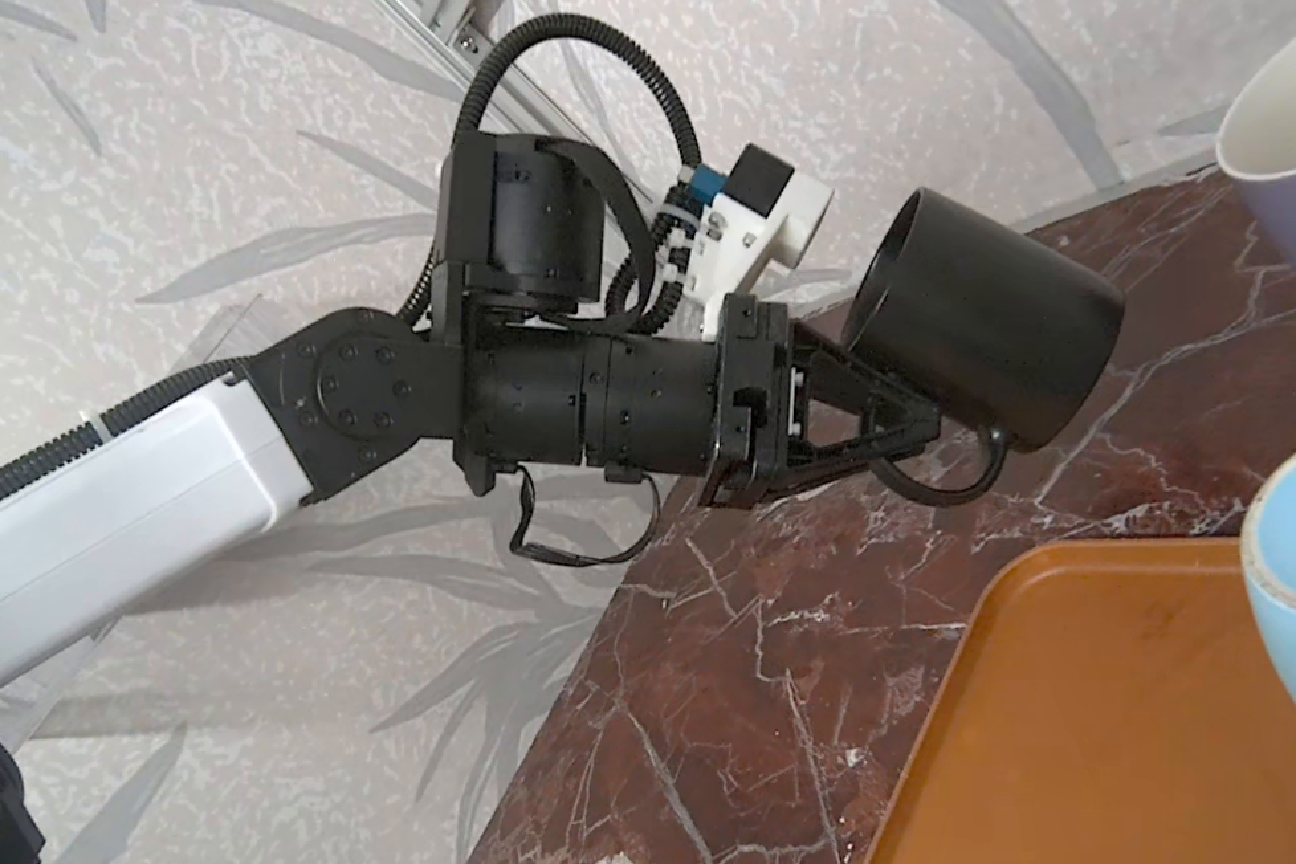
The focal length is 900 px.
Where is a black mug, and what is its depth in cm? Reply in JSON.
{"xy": [981, 327], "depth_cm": 37.6}
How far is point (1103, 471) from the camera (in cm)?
43.4
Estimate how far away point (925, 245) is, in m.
0.37
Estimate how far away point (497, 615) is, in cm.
83.6
